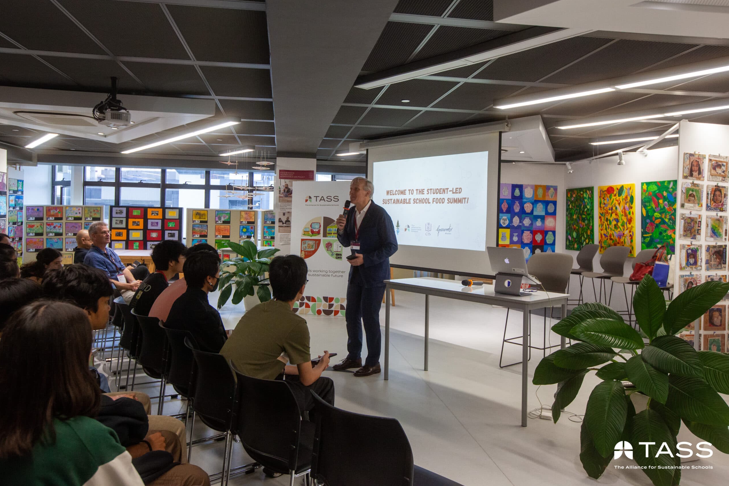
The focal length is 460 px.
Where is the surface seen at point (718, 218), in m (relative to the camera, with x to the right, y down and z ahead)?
(3.71, -0.26, 4.78)

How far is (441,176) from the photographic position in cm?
658

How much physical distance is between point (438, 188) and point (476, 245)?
3.32 feet

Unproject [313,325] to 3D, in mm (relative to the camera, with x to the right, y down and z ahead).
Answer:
(-671, 1072, 5966)

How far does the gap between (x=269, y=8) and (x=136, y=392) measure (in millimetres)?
2287

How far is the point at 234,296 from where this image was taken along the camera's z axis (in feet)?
18.9

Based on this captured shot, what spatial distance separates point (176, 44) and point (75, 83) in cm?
203

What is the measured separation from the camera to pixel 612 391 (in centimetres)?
216

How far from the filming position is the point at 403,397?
345 centimetres

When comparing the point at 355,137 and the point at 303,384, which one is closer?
the point at 303,384

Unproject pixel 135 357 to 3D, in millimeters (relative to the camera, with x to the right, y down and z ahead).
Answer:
(-1533, 764, 3058)

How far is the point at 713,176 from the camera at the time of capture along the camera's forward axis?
4.74m

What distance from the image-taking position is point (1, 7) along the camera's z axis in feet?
10.6

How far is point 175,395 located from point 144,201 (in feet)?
33.7

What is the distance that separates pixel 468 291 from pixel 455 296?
4.4 inches

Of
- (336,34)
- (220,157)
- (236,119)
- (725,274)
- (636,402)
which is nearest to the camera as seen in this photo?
(636,402)

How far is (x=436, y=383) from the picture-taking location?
3.79 metres

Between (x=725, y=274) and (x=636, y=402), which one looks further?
(x=725, y=274)

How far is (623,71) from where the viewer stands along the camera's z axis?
4.31 m

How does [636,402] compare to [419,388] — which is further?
[419,388]

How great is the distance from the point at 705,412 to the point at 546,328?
4.46 metres

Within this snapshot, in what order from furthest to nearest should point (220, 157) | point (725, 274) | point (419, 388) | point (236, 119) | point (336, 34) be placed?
point (220, 157)
point (236, 119)
point (725, 274)
point (419, 388)
point (336, 34)

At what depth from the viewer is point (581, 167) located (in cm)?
855
